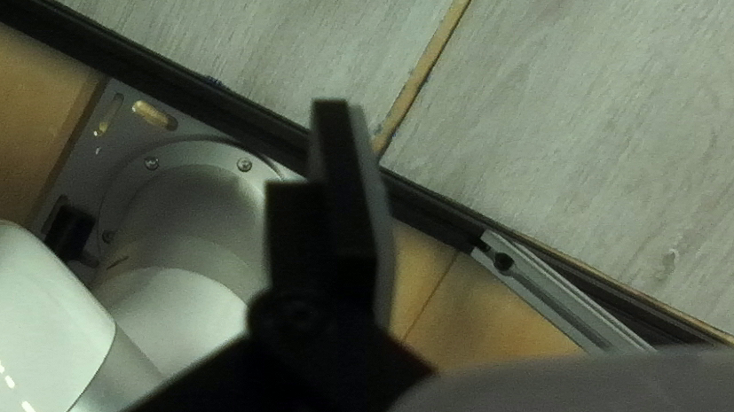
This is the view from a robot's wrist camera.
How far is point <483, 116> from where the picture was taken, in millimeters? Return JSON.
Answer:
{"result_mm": 570}
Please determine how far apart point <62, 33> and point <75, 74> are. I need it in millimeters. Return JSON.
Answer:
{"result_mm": 30}
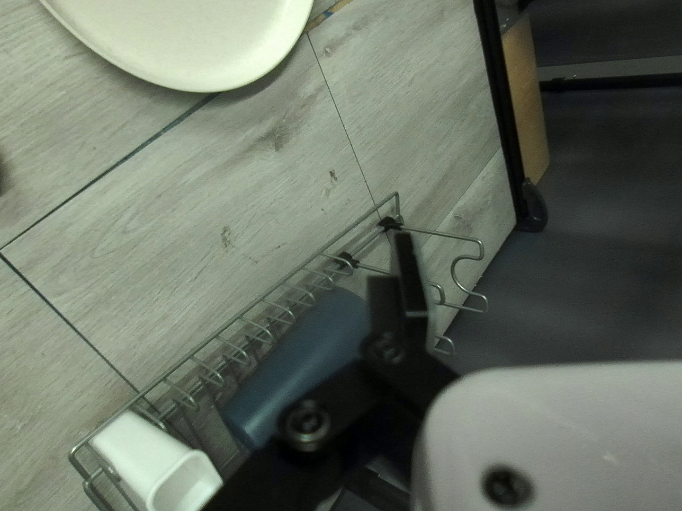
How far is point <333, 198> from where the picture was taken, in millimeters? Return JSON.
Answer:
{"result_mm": 525}
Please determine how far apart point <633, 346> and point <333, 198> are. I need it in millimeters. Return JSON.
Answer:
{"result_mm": 457}
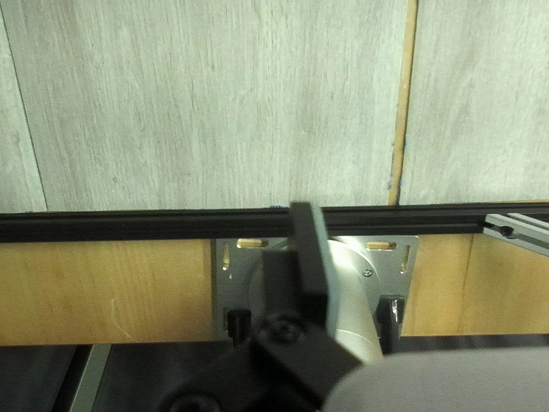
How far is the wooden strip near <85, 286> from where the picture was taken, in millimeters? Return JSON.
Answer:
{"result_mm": 542}
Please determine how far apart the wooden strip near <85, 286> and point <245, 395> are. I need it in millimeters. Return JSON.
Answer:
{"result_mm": 482}
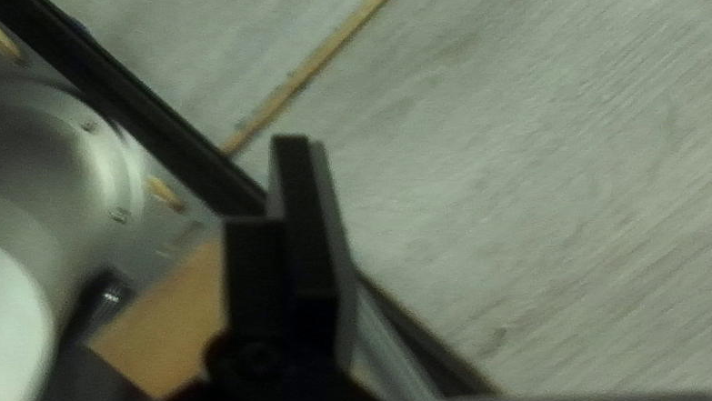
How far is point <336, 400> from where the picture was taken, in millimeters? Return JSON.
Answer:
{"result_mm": 101}
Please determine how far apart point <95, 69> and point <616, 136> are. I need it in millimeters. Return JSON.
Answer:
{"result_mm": 275}
